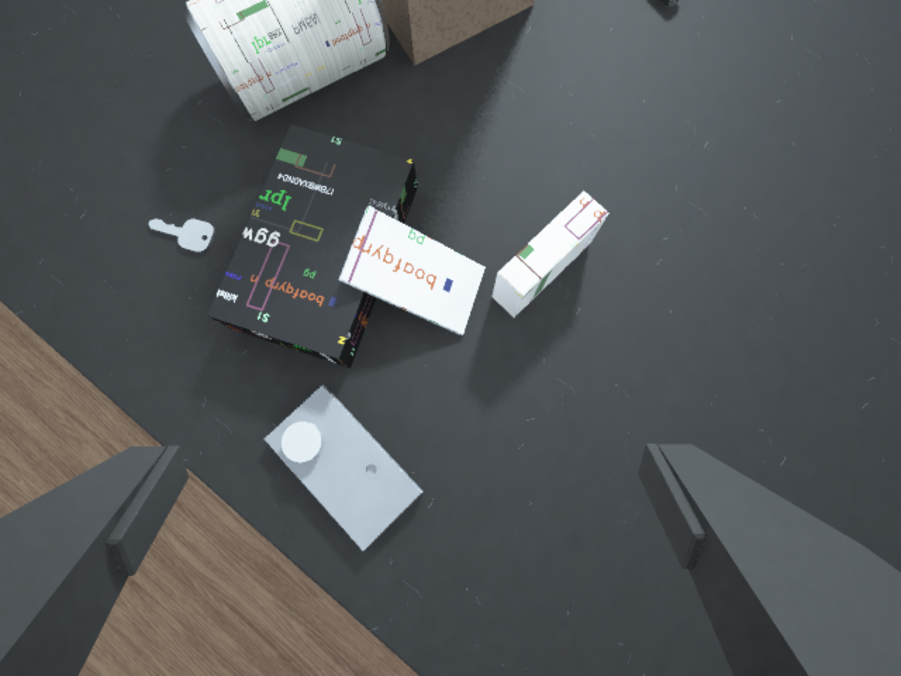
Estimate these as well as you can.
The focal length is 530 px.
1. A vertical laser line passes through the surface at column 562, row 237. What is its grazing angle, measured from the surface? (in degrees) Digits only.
90
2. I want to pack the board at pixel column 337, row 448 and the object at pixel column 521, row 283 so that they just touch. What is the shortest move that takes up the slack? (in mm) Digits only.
117
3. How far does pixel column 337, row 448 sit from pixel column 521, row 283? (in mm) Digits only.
146
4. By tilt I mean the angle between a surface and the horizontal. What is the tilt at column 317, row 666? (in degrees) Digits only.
0
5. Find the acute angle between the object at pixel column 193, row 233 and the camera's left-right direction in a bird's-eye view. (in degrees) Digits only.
17
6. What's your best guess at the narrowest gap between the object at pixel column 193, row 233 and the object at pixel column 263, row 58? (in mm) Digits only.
74
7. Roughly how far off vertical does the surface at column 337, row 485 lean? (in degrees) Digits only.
90
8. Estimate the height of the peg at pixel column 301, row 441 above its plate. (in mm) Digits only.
8
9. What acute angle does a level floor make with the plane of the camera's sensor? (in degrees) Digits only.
12
